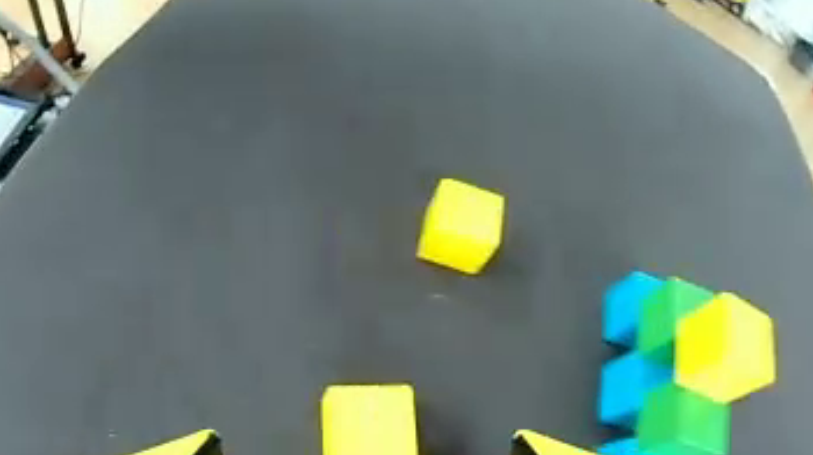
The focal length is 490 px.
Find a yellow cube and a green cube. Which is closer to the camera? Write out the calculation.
Yellow cube: at (465, 217), depth ≈ 22.0 cm
Green cube: at (681, 425), depth ≈ 15.9 cm
Depths: 15.9 < 22.0
Closer: green cube
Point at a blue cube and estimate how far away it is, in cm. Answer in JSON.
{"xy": [626, 298], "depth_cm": 23.4}
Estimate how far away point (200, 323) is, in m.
0.20
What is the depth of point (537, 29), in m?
0.38
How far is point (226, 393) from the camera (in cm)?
18.7
